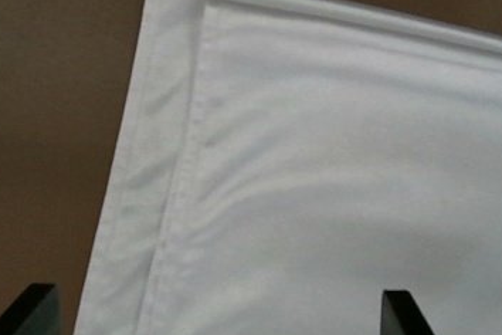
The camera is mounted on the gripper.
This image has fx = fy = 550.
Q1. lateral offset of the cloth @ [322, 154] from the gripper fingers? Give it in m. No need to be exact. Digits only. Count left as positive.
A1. -0.06

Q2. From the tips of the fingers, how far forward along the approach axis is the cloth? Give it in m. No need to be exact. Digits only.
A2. 0.21

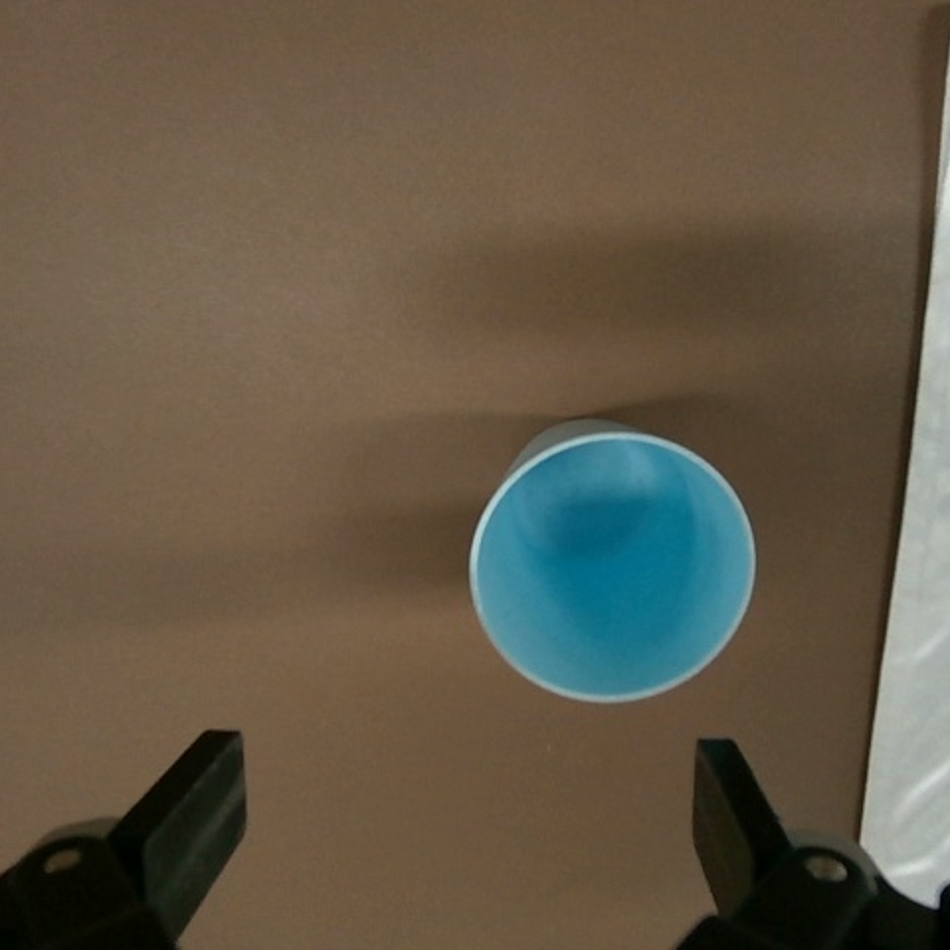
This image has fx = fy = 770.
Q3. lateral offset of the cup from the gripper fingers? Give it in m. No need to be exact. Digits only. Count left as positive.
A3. -0.05

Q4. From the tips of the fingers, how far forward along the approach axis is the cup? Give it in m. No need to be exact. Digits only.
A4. 0.13

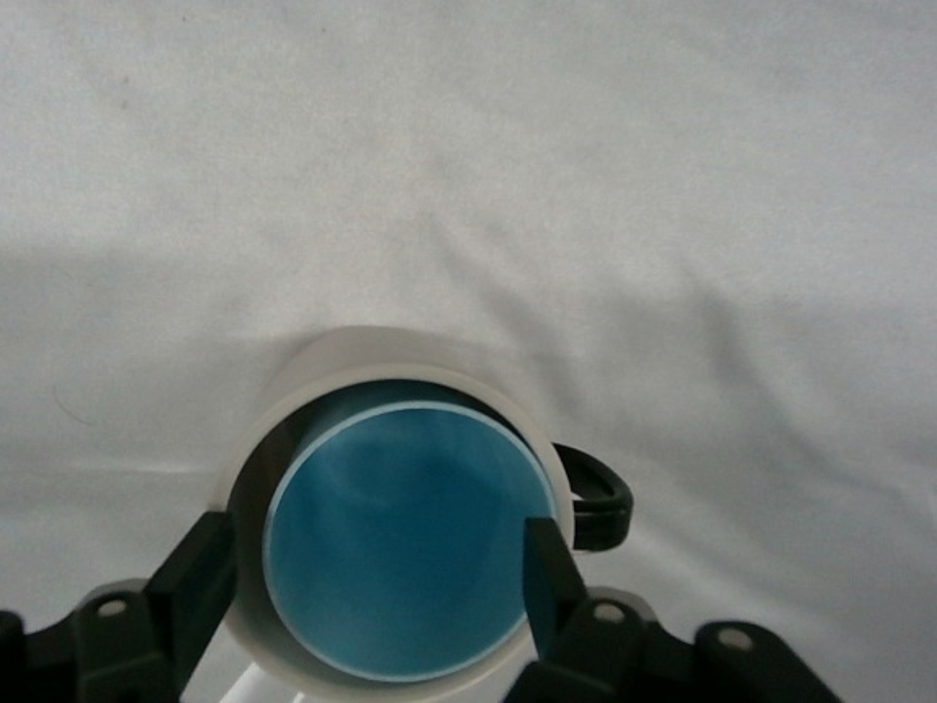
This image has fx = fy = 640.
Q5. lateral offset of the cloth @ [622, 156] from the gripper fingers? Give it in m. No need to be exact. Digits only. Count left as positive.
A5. -0.09

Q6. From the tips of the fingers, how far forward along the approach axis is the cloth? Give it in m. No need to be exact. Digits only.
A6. 0.09

